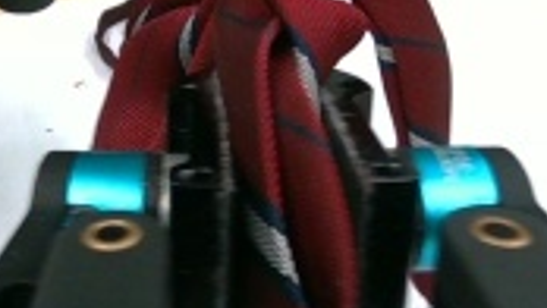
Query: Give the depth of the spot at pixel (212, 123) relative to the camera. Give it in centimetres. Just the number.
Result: 9.5
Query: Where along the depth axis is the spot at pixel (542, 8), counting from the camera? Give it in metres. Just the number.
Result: 0.486
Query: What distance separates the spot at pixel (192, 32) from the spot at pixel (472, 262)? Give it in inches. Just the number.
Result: 2.3
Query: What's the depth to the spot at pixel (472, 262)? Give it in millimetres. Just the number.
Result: 69
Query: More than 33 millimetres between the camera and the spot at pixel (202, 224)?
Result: yes
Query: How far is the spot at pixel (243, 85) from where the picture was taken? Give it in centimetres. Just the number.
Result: 8.9
